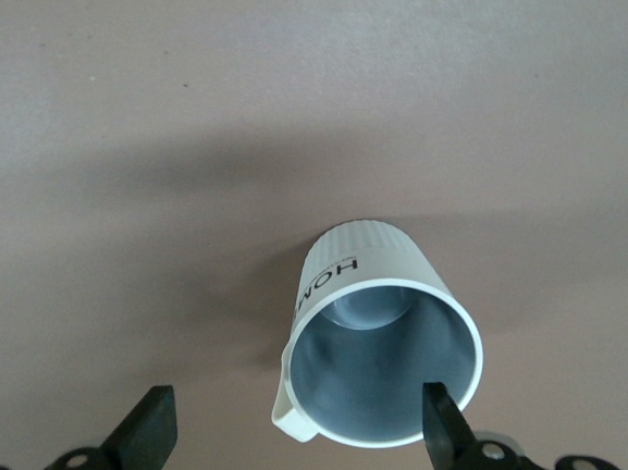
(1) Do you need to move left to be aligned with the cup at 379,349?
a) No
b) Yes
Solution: a)
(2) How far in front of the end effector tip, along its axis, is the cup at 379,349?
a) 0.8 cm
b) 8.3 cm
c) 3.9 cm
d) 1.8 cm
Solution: b)
